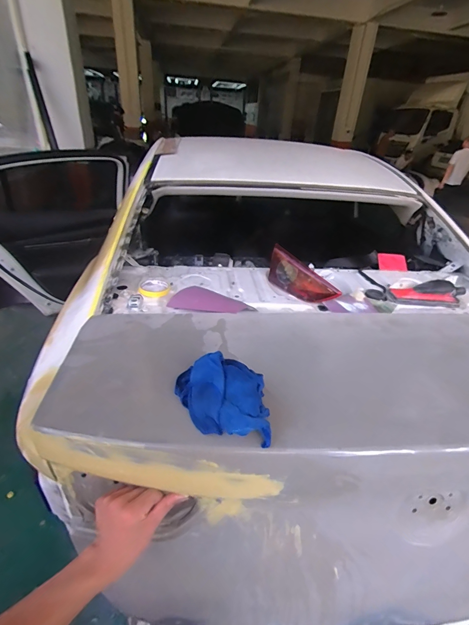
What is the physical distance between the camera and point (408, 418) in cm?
46.7

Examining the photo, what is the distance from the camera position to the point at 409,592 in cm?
50.2

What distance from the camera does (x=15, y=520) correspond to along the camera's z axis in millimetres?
1382

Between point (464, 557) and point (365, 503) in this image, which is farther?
point (464, 557)

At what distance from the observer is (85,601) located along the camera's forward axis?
1.306 ft

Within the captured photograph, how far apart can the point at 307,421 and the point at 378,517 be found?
0.185 meters

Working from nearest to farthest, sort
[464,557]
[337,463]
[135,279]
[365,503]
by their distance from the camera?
[337,463] < [365,503] < [464,557] < [135,279]

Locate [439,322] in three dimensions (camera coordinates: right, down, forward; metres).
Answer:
(0.487, 0.024, 0.759)

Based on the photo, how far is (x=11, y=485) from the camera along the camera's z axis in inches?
57.46

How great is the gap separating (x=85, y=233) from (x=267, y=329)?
5.183ft

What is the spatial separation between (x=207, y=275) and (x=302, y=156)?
1196mm

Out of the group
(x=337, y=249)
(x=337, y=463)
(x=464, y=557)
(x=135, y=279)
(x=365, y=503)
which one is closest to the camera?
(x=337, y=463)

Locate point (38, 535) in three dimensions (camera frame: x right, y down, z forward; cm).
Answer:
(-82.8, 94.2, 134.7)

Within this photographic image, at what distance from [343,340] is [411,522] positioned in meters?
0.315

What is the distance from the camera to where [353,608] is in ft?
1.636

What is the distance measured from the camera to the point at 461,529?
1.645 feet

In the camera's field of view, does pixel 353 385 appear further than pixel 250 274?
No

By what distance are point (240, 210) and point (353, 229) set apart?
32.66 inches

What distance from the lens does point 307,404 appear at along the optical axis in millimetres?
484

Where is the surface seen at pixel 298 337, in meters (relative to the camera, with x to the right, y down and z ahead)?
(0.133, 0.053, 0.663)

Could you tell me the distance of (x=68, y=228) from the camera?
5.822 feet

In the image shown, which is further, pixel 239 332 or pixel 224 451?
pixel 239 332

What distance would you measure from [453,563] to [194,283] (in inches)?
32.18
